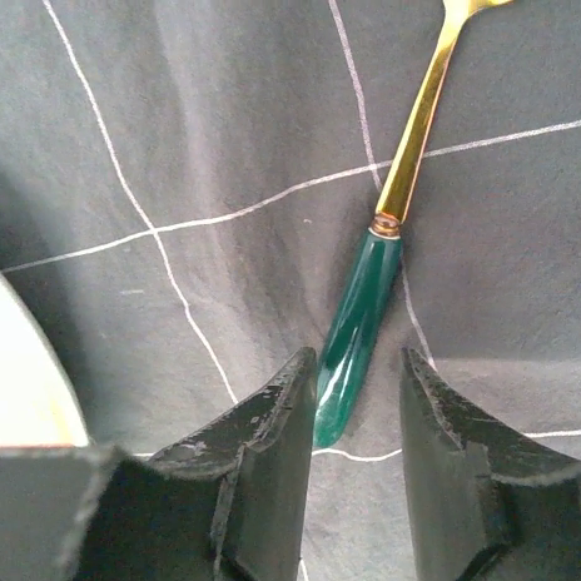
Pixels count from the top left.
Horizontally, relative to the green handle, is the cloth located at [170, 162] left or right in the picture?
A) right
B) left
B
To reach the cloth located at [170, 162], which vertical direction in the picture must the green handle travel?
A) down
B) up
B
